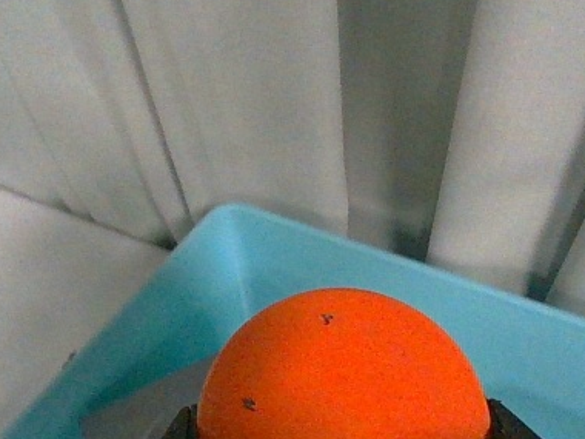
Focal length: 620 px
What's the depth of the orange cylinder located at <345, 435> in this frame?
(A) 12 cm
(B) 8 cm
(C) 6 cm
(B)
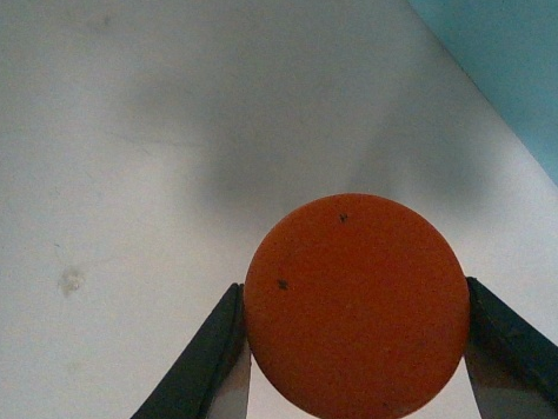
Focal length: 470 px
What's the depth of the spot at pixel <151, 290> in this frame?
(A) 29 cm
(B) 11 cm
(C) 48 cm
(D) 18 cm
(D)
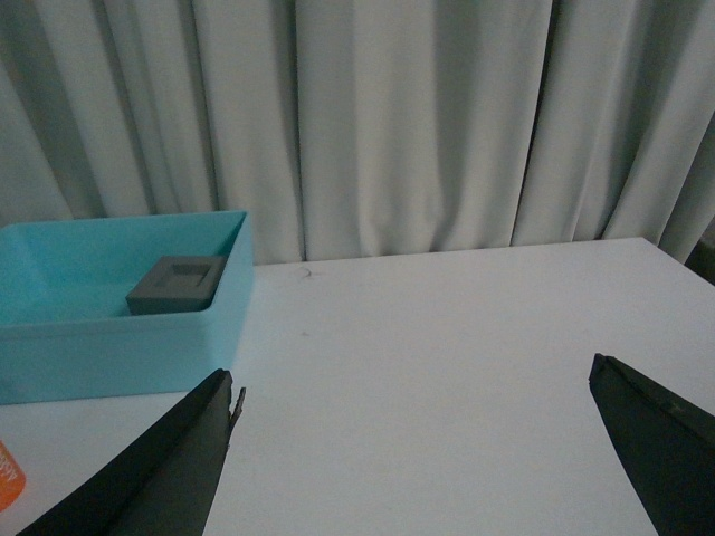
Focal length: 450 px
What's the depth of the square-recess cube located at <177, 283> in this frame?
(A) 25 cm
(B) 13 cm
(C) 7 cm
(D) 49 cm
(D)
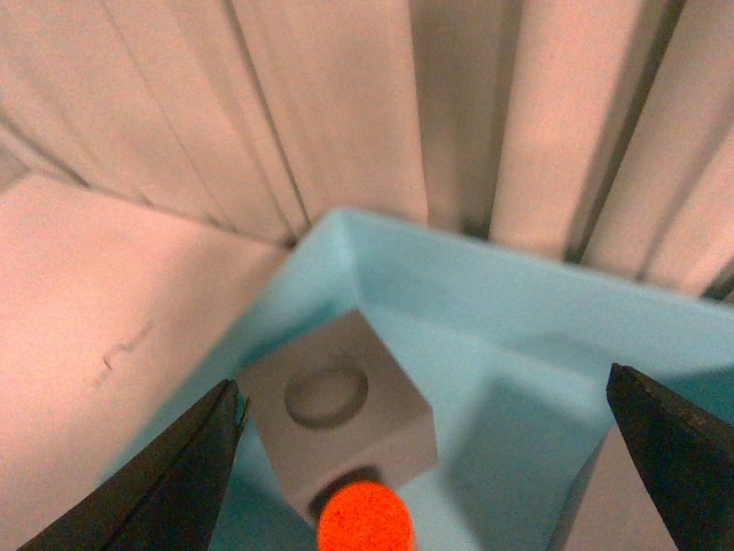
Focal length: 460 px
What's the depth of the orange cylinder located at <365, 520> in this frame?
(A) 22 cm
(B) 41 cm
(A)
